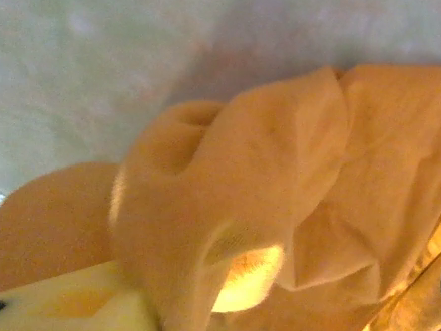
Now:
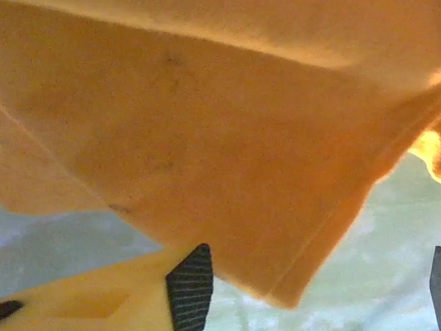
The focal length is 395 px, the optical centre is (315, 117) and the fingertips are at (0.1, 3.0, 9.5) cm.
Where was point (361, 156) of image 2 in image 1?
out of view
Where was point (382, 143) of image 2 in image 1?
[348, 328]
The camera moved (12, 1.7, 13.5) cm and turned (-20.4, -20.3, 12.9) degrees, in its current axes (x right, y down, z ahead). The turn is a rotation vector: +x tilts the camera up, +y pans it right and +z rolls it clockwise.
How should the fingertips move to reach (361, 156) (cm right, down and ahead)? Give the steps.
In image 1: out of view, so can't triangulate
Estimated depth: about 13.3 cm
Right of the camera = (x - centre x) * depth / focal length = (361 - 315) * 13.3 / 395 = 1.5 cm
Down from the camera = (y - centre y) * depth / focal length = (156 - 117) * 13.3 / 395 = 1.3 cm
From the fingertips = (right, down, depth) - fingertips = (1.5, 1.3, 13.3) - (0.1, 3.0, 9.5) = (1.4, -1.7, 3.8) cm
Between the fingers? no
